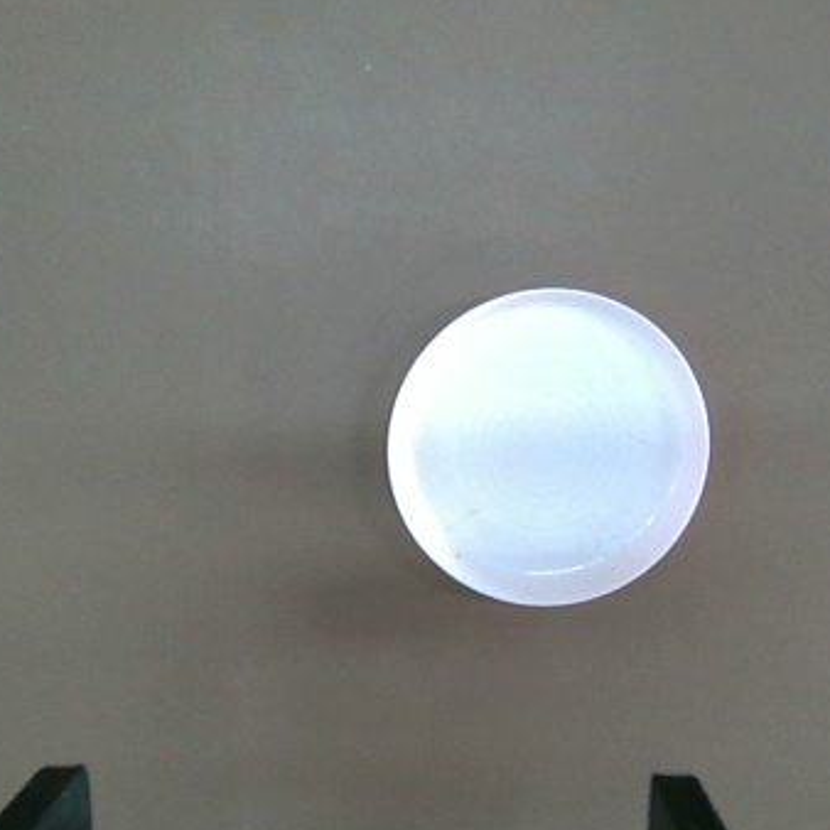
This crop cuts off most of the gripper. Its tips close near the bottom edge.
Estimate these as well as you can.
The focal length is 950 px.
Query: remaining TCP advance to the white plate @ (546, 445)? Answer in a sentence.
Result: The gripper's remaining advance to be level with the white plate @ (546, 445) is 401 millimetres.
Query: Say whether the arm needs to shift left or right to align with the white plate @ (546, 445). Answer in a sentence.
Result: To reach the white plate @ (546, 445), the hand has to go right.
